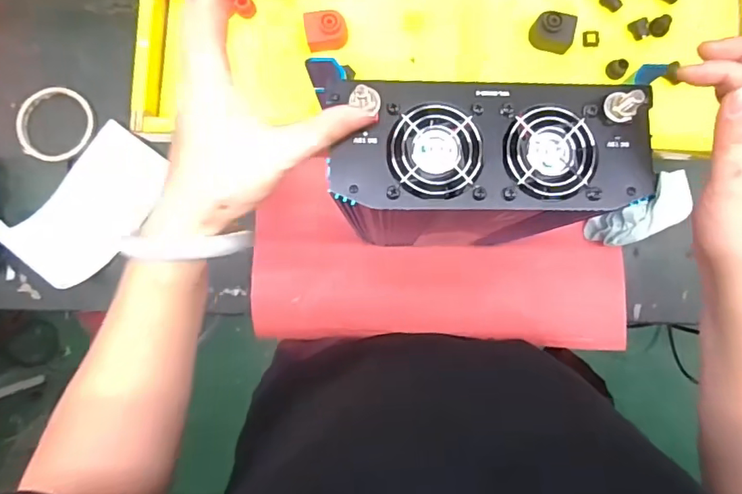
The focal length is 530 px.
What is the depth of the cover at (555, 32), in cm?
54.9
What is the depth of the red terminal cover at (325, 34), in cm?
53.7
